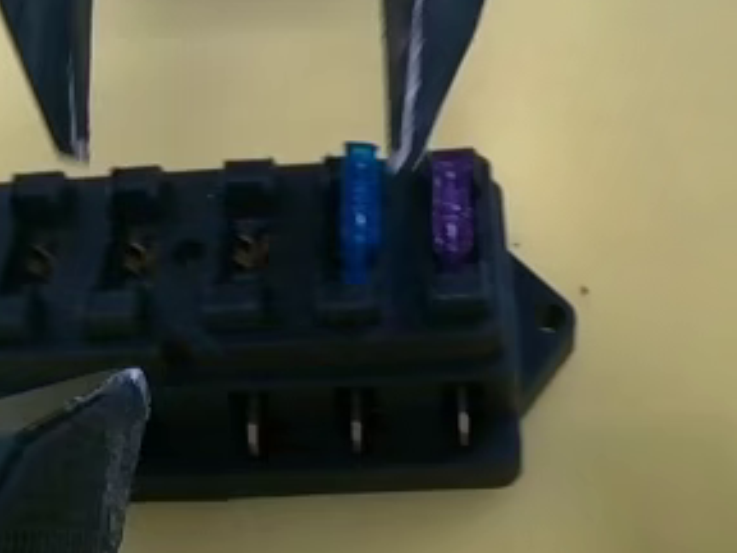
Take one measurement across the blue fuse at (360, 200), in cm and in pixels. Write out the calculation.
Real span ≈ 2.0 cm
Edge pixels: (360, 144), (360, 285)
Span in the image = 285 - 144 = 141 px
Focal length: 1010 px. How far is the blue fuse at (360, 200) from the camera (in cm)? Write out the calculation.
Depth = focal length * real span / span in the image = 1010 * 2.0 / 141 = 14.3 cm
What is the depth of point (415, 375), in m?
0.133
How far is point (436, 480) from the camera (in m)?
0.142
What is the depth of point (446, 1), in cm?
11.8
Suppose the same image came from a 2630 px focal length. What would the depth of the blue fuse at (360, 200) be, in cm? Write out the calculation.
Depth = focal length * real span / span in the image = 2630 * 2.0 / 141 = 37.3 cm
